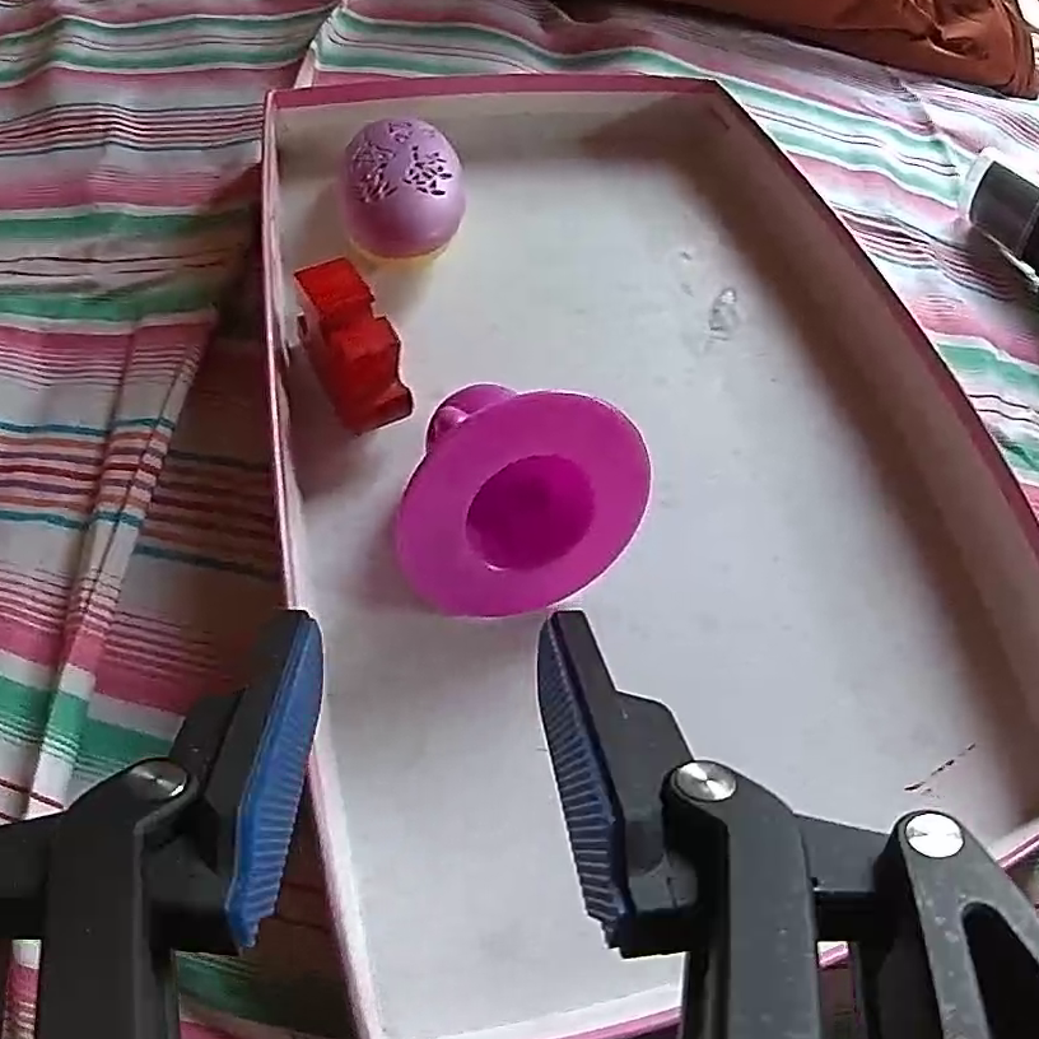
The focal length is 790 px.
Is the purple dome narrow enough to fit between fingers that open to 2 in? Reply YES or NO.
YES
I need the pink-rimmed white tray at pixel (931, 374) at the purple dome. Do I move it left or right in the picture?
left
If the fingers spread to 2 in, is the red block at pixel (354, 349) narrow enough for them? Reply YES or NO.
YES
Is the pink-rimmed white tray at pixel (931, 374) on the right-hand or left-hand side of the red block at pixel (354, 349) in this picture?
right
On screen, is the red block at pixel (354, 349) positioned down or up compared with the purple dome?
down
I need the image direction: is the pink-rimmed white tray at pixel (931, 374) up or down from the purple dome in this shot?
down
